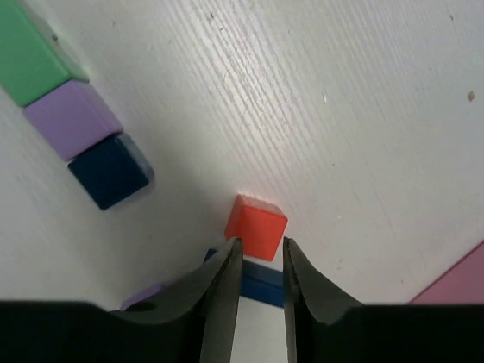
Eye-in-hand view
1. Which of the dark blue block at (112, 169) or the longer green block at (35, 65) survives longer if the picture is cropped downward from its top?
The dark blue block
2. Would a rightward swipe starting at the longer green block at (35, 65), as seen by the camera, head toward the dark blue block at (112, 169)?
Yes
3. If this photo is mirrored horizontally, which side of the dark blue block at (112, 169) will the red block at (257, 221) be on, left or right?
Left
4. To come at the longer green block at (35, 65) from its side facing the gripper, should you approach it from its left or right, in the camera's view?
Right
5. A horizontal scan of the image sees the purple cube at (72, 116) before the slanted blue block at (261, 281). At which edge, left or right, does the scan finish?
Right
